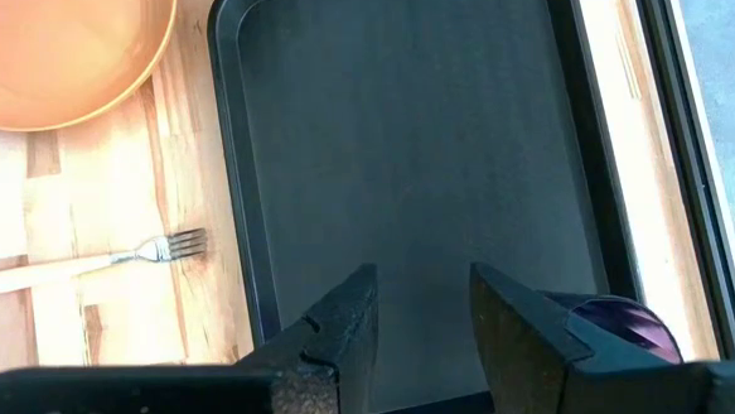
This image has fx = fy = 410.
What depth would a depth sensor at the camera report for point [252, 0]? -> Around 16.0 inches
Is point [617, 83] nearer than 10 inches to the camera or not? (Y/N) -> N
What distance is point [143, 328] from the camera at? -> Around 15.2 inches
